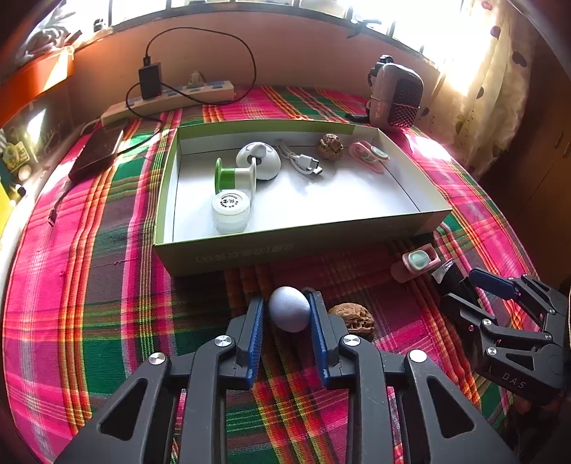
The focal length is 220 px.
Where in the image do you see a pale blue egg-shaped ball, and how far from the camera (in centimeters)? (x=290, y=309), 10.5 centimetres
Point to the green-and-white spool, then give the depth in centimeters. (x=236, y=177), 15.5 centimetres
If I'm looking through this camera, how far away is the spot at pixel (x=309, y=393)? 10.0 centimetres
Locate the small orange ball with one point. Small orange ball not visible
